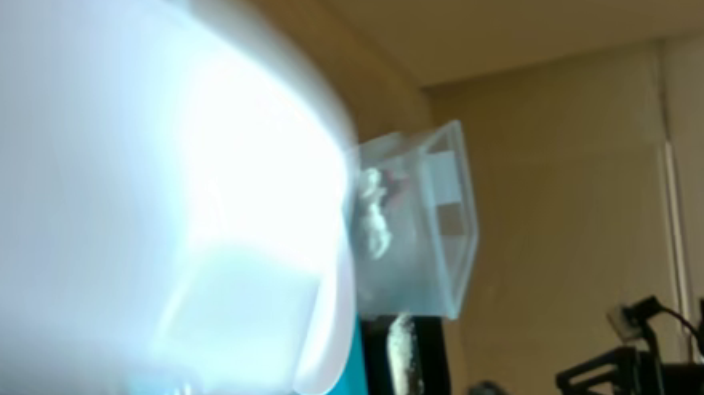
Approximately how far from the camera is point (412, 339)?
2.423ft

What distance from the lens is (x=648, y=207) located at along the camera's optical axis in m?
1.03

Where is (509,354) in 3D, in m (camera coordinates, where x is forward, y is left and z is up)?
(1.122, -0.347, -0.345)

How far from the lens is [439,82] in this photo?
3.584 feet

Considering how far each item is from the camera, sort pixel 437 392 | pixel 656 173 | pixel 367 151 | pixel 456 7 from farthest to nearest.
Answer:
pixel 656 173
pixel 437 392
pixel 456 7
pixel 367 151

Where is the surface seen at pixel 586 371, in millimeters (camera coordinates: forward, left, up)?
(540, -250, -186)

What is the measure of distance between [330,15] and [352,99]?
10.3cm

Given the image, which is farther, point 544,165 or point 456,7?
point 544,165

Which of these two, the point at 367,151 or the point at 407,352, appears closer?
the point at 367,151

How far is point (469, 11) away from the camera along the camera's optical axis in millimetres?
716

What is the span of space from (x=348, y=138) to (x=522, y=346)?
0.74 meters

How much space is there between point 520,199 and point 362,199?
645mm

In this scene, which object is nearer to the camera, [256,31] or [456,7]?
[256,31]

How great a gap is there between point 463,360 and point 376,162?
72.9 cm

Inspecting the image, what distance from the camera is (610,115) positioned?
105.0 centimetres

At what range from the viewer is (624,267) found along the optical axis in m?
1.04

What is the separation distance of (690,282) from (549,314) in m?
0.28

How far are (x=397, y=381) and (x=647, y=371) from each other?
10.90 inches

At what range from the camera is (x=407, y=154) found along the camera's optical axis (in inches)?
20.17

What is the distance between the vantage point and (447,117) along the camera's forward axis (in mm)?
1158

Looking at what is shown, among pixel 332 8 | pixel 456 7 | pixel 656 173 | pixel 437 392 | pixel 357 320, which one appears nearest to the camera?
pixel 357 320

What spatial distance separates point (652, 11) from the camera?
2.632 feet

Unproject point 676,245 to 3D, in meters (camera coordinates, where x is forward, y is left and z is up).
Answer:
(1.015, -0.646, -0.096)
